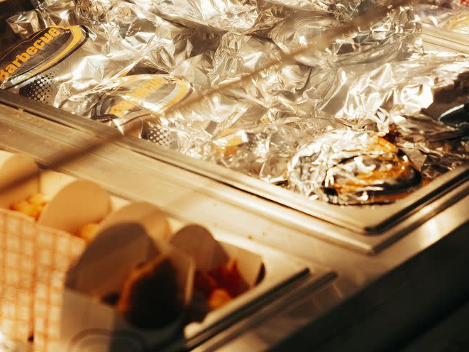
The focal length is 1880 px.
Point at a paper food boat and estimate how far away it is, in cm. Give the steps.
Position in the image: (24, 240)
Opposite edges: (8, 336), (51, 172)
Span in pixels = √((51 - 8)² + (336 - 172)²) = 170 px
Physical span ≈ 14.7 cm
Depth = focal length · physical span / span in pixels = 1880 · 14.7 / 170 = 162.6 cm
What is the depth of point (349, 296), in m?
1.631
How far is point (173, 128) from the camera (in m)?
1.877
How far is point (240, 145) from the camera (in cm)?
185.1
